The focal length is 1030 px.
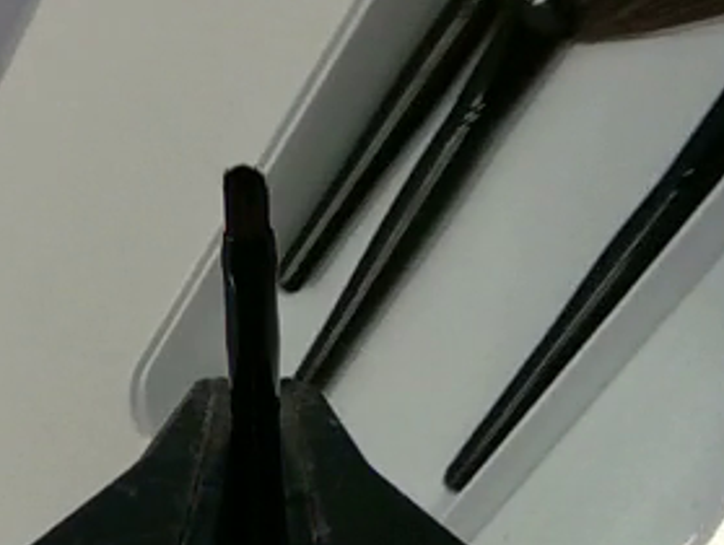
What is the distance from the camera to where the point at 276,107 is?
1.117 feet

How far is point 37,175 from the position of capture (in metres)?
0.418

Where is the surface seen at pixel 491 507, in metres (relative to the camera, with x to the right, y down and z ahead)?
(0.035, 0.065, 0.290)

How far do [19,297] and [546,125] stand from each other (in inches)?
9.83

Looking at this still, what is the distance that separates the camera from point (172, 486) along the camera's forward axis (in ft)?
0.329

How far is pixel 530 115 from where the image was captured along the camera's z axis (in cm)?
28.1

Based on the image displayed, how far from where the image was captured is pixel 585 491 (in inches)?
10.81

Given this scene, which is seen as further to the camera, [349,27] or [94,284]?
[94,284]

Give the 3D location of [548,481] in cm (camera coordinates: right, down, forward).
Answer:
(4.9, 5.6, 28.0)

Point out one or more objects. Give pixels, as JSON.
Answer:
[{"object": "thin black brush", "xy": [250, 255]}, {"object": "white tray", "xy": [206, 304]}]

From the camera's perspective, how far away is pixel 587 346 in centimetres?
27.0

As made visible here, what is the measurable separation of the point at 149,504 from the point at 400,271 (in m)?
0.212

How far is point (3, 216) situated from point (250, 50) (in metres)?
0.156

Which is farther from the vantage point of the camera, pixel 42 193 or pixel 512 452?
pixel 42 193

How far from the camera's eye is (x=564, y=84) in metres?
0.276

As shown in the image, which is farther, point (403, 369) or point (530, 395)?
point (403, 369)

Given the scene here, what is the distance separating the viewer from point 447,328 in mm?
297

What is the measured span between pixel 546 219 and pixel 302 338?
9.0 centimetres
